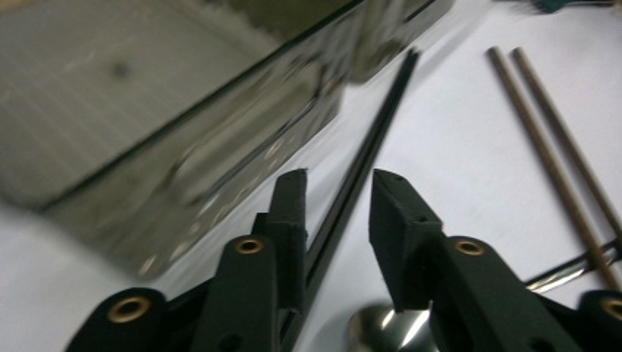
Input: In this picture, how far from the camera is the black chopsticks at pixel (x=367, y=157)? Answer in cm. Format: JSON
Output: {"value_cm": 19.0}
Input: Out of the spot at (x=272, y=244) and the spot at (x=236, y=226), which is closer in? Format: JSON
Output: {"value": "spot at (x=272, y=244)"}
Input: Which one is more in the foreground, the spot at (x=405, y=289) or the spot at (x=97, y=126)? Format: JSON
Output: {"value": "spot at (x=405, y=289)"}
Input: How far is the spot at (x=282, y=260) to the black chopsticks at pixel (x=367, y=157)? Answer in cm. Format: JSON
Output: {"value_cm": 12.6}
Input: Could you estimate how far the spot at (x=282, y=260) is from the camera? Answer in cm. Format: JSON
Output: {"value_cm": 7.5}
